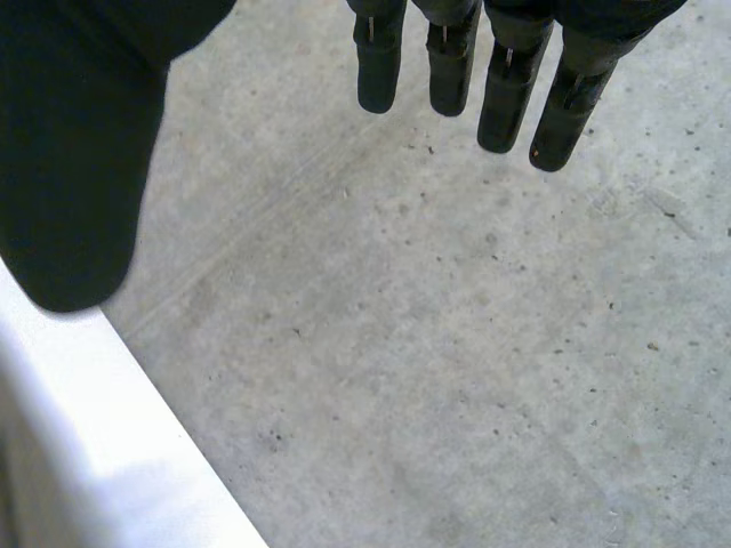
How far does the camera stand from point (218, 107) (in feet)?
1.893

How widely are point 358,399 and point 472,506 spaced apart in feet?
0.525

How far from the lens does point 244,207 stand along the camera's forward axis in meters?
0.549

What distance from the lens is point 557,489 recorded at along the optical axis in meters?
0.456

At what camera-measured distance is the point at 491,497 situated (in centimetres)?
46.2

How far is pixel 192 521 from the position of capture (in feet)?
1.320

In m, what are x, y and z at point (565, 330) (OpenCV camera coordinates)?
(0.219, 0.065, 0.481)

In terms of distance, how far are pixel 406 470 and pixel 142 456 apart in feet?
0.856

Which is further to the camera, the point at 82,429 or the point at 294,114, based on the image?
the point at 294,114

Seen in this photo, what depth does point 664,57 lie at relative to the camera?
0.520 m

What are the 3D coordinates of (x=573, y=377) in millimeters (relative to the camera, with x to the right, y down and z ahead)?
(224, 113, 472)

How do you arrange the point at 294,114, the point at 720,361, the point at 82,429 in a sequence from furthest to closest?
the point at 294,114 → the point at 720,361 → the point at 82,429

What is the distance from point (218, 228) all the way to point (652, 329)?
0.501 metres

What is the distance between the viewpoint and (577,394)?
1.539 ft

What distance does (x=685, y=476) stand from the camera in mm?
444

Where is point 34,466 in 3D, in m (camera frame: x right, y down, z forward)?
(-0.233, 0.140, 0.317)

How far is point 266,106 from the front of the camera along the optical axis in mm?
569

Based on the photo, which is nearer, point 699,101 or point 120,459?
point 120,459

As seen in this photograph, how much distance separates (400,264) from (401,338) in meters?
0.084

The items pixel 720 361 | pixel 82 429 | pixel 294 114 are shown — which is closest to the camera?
pixel 82 429

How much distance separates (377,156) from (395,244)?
11.1 centimetres

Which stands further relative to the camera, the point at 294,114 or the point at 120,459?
the point at 294,114

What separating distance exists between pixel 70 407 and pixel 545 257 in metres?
0.484
